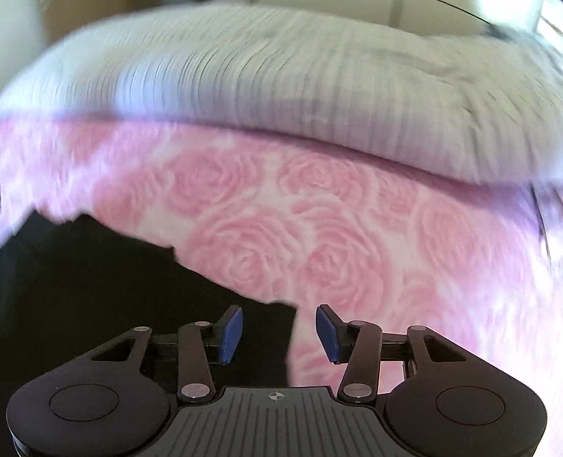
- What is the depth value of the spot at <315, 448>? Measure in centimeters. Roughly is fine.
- 3 cm
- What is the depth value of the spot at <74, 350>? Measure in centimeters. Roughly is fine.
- 17 cm
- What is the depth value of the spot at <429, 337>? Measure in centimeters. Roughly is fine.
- 8 cm
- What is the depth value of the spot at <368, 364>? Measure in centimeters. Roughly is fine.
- 6 cm
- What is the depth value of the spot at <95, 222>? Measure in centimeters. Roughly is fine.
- 26 cm
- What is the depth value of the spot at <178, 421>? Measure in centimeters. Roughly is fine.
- 4 cm
